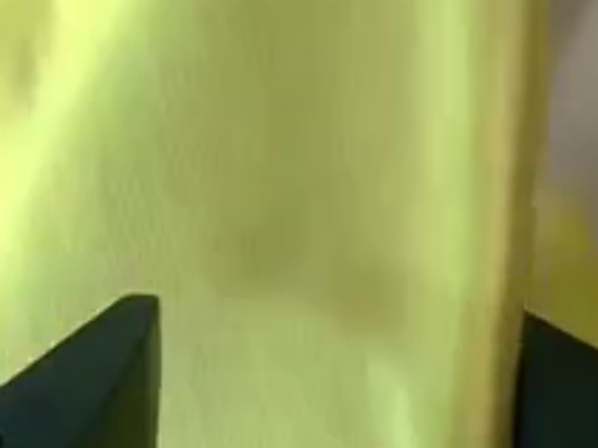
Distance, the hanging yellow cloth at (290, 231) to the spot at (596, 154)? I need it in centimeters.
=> Going straight from the hanging yellow cloth at (290, 231) to the spot at (596, 154) covers 8.2cm.
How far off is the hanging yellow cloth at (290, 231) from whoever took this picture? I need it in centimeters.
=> The camera is separated from the hanging yellow cloth at (290, 231) by 14.2cm.
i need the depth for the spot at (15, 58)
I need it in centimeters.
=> The distance between the lens and the spot at (15, 58) is 18.8cm.
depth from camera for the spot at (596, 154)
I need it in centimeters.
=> The spot at (596, 154) sits 19.2cm from the camera.
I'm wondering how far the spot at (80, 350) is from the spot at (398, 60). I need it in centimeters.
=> As the crow flies, the spot at (398, 60) to the spot at (80, 350) is 7.0cm.
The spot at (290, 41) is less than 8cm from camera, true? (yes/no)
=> no
